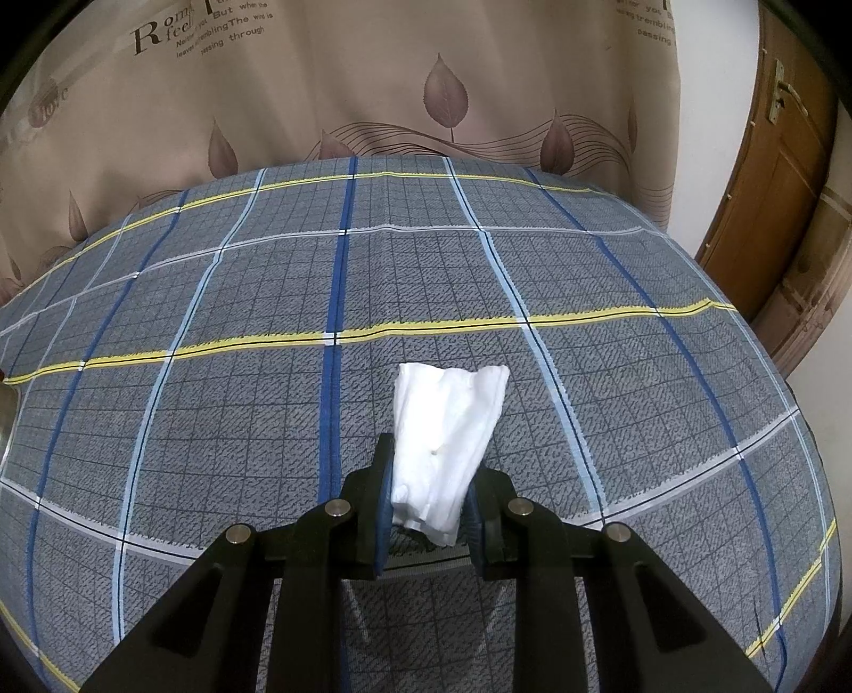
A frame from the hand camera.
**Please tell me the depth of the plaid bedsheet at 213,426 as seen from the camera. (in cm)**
13 centimetres

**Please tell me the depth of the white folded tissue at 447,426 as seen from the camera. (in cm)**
11 centimetres

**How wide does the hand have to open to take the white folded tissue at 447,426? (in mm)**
29 millimetres

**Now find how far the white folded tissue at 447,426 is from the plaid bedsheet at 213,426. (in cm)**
11 centimetres

